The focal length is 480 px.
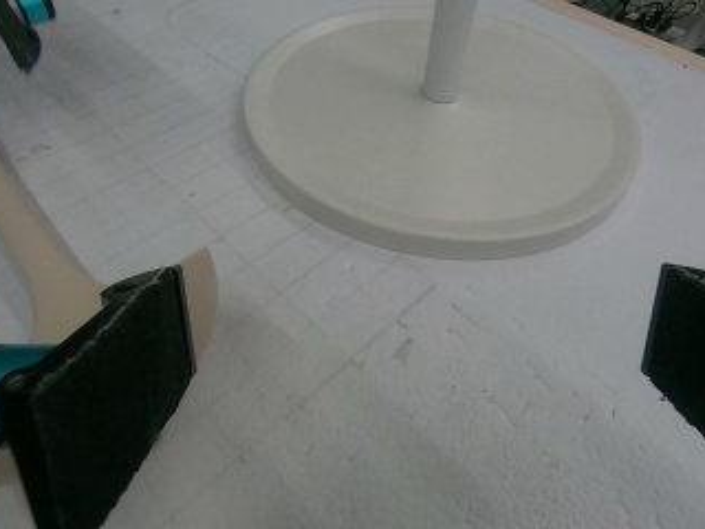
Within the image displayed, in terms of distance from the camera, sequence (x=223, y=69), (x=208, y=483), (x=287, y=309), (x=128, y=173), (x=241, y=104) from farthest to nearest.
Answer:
(x=223, y=69), (x=241, y=104), (x=128, y=173), (x=287, y=309), (x=208, y=483)

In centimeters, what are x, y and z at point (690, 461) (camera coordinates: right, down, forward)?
(10.8, 6.3, 14.8)

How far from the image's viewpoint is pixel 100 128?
9.57 inches

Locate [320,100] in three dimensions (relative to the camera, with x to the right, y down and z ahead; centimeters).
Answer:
(-1.6, -8.4, 24.5)

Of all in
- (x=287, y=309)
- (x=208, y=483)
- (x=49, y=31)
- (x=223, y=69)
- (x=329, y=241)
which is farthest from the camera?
(x=49, y=31)

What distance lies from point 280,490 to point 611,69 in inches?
12.32

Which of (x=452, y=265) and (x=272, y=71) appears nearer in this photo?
(x=452, y=265)

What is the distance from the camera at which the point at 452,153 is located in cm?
22.4

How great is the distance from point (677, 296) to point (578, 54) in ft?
0.842

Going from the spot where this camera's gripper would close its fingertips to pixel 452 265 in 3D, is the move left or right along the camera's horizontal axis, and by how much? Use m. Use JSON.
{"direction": "right", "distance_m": 0.029}

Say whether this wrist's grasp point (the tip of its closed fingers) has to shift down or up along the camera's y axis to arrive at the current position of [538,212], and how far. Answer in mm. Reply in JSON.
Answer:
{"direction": "up", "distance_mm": 29}

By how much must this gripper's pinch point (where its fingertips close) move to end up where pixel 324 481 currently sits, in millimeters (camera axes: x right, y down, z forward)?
(-20, 57, 29)

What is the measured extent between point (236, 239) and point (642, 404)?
16.2cm

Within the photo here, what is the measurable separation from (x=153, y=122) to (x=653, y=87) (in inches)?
11.62

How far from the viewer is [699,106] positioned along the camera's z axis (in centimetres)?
27.9

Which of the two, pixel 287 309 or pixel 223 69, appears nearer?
pixel 287 309

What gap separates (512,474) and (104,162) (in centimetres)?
21.6

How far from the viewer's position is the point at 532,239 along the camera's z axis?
19.5 centimetres

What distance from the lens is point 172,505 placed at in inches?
5.33

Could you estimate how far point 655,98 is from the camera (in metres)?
0.283

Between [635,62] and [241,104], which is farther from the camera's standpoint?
[635,62]

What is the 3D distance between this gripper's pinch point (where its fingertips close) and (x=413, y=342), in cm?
6.4

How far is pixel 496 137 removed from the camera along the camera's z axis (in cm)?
23.3

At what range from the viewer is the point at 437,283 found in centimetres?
18.9

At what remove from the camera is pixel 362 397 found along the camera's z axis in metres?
0.158

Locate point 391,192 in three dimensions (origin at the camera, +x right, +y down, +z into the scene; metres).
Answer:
(0.017, -0.031, 0.205)

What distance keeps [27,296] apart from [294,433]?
11.3cm
